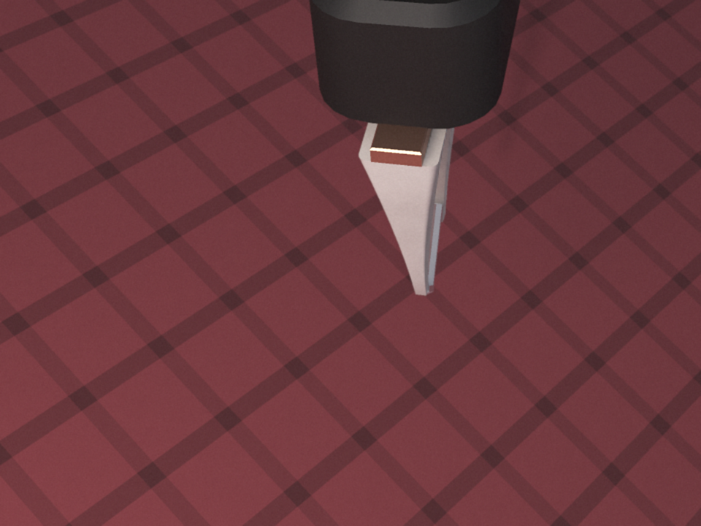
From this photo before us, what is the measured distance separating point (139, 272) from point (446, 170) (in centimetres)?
17.1

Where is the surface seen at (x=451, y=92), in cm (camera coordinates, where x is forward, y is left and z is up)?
(37.6, -2.9, 4.9)

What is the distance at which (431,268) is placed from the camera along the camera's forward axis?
492mm

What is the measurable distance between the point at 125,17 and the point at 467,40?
35.2 centimetres

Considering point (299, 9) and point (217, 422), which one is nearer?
point (217, 422)

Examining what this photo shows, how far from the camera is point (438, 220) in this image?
0.492 m

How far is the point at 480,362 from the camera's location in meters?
0.621

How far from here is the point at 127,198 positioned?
1.993ft

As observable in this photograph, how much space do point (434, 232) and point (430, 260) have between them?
1.1cm

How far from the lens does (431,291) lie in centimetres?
48.9

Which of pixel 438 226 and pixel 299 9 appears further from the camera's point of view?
pixel 299 9

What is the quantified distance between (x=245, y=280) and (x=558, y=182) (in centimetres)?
20.3

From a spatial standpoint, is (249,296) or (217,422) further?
(249,296)

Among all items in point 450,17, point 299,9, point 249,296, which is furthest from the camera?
point 299,9

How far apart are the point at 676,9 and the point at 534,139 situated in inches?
7.39

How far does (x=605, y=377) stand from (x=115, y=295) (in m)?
0.244

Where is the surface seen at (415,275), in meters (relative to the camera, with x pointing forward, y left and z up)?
(0.462, -0.023, -0.005)

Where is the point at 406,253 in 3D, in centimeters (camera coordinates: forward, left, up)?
(44.7, -1.9, 0.3)

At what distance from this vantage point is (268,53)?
0.695 metres

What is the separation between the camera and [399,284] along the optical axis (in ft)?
2.074

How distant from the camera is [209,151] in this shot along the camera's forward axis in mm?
641

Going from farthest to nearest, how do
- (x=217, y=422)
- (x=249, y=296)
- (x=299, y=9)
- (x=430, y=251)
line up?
1. (x=299, y=9)
2. (x=249, y=296)
3. (x=217, y=422)
4. (x=430, y=251)

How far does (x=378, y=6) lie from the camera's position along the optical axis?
36.1 centimetres
